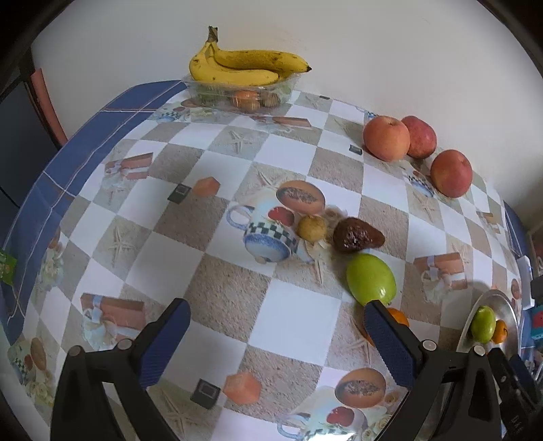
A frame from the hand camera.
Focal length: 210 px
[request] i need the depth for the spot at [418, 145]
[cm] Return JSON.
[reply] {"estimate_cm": 25.4}
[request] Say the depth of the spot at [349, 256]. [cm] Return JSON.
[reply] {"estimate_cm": 19.3}
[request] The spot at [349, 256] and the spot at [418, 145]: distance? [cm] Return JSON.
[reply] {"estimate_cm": 23.9}
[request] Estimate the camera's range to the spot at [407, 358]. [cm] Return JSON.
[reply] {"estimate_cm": 6.1}
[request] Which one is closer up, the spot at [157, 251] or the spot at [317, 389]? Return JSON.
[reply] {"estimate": "spot at [317, 389]"}
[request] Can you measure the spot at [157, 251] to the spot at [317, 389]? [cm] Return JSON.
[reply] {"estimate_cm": 19.2}
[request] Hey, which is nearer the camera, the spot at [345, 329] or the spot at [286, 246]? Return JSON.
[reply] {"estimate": "spot at [345, 329]"}
